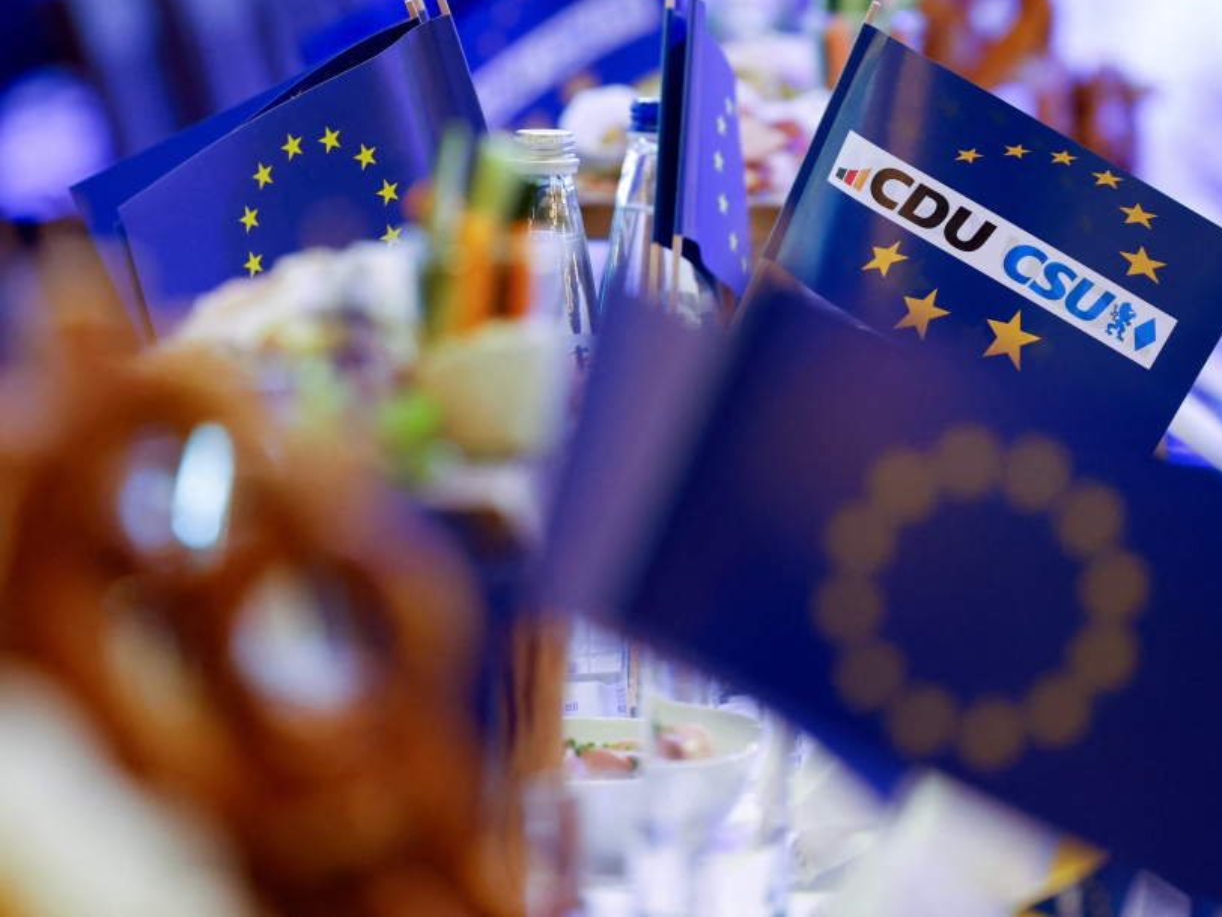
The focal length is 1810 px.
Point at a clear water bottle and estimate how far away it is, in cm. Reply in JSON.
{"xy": [559, 238], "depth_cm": 86.0}
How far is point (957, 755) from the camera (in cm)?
58.2
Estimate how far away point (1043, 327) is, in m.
0.797
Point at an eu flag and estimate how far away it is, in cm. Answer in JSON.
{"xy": [978, 591], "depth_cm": 58.6}
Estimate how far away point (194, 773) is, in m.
0.471
